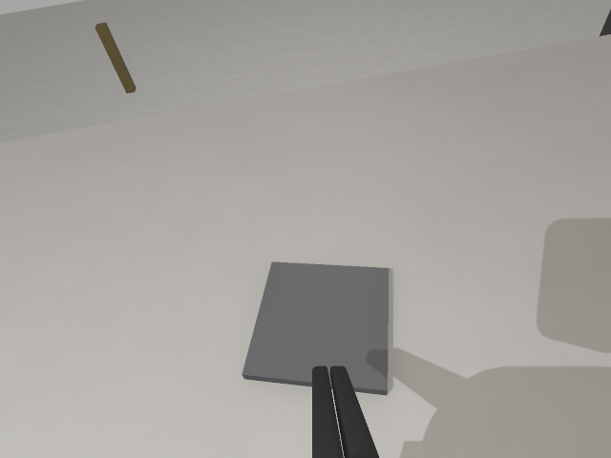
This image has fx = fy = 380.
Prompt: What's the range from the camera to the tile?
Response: Around 0.189 meters.

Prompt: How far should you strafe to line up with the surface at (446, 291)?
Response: 0.067 meters to the right.

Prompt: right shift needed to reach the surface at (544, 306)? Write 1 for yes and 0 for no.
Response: 1

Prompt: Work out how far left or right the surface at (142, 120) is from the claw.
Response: My estimate is 0.158 meters to the left.

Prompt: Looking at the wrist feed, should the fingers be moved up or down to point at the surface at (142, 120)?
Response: Move up in the image.

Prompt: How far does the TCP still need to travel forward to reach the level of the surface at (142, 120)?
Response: Roughly 0.241 meters ahead of the tips.

